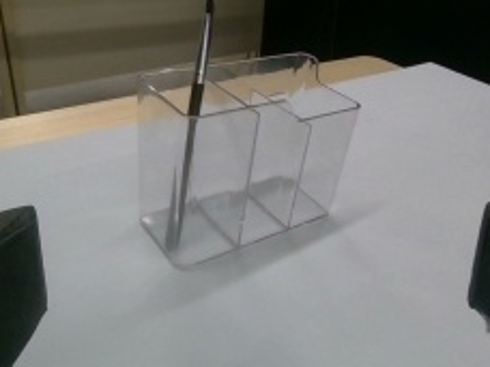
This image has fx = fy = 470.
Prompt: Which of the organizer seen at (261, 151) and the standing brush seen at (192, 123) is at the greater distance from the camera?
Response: the organizer

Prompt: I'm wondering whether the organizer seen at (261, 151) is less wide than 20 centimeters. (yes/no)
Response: yes

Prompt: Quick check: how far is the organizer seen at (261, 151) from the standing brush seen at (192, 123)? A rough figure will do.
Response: approx. 5 centimeters

